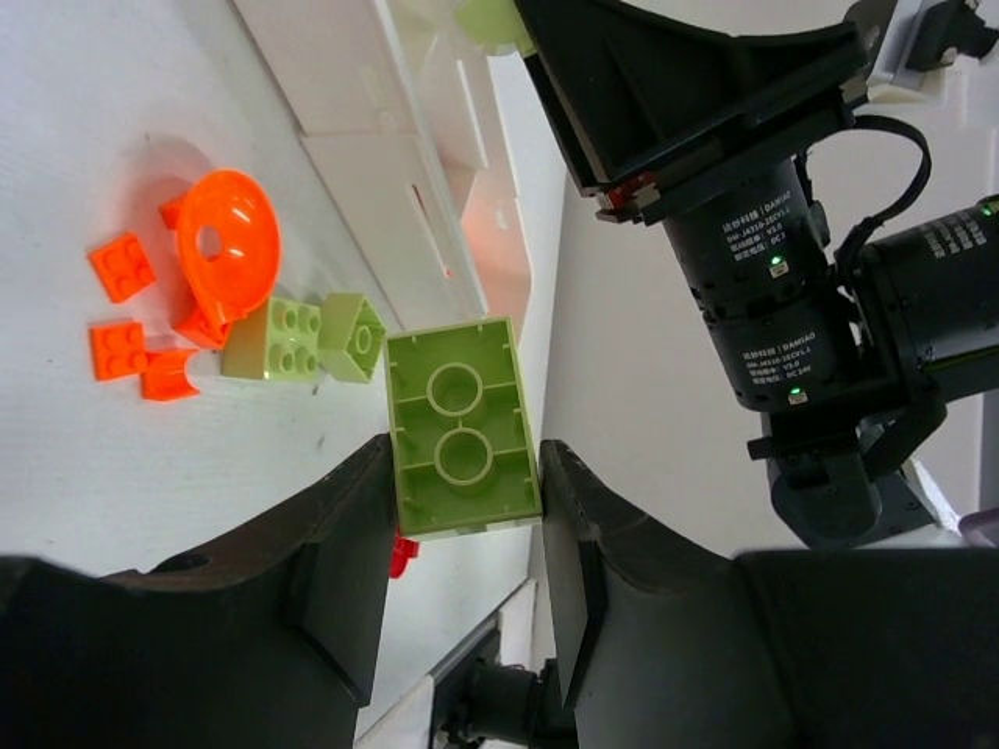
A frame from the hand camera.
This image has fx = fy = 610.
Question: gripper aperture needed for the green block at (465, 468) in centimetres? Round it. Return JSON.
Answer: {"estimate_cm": 3}

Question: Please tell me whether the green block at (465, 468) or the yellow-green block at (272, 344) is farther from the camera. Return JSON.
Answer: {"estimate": "yellow-green block"}

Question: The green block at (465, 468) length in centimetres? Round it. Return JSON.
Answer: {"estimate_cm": 5}

